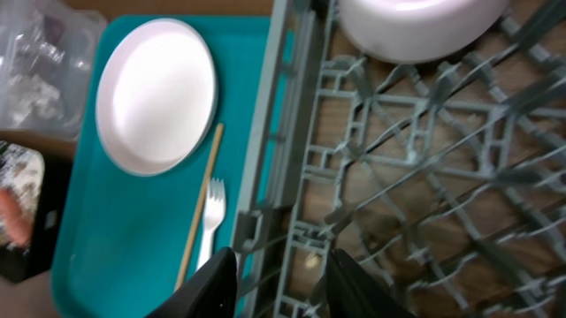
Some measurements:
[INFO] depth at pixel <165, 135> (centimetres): 35
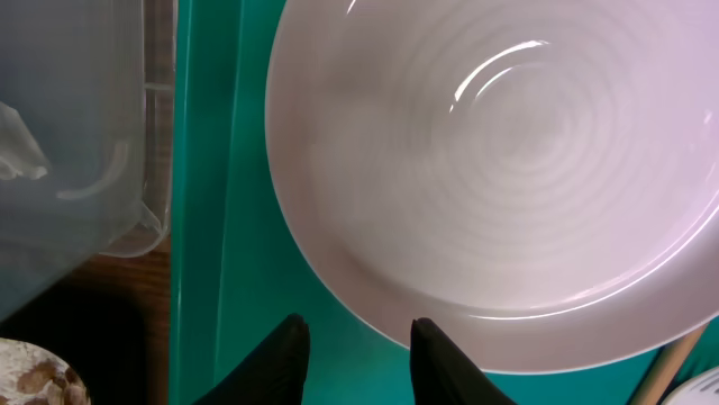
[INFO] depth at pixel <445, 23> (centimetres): 13
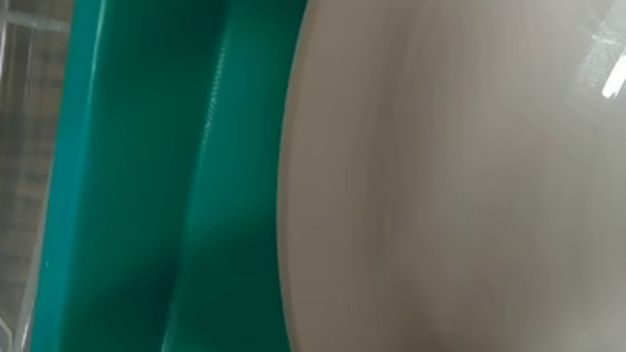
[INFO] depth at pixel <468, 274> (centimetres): 9
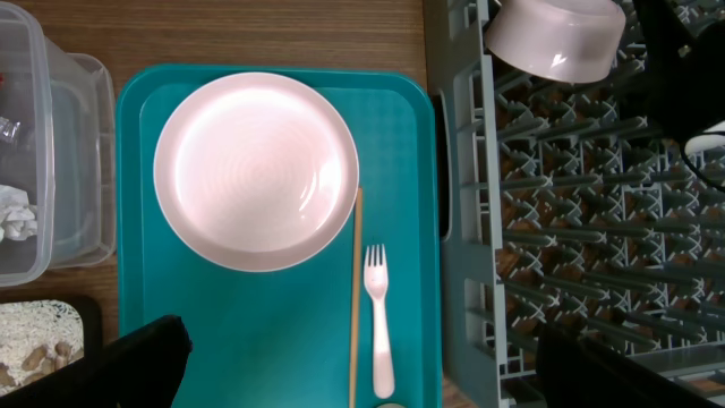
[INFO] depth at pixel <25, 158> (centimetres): 32
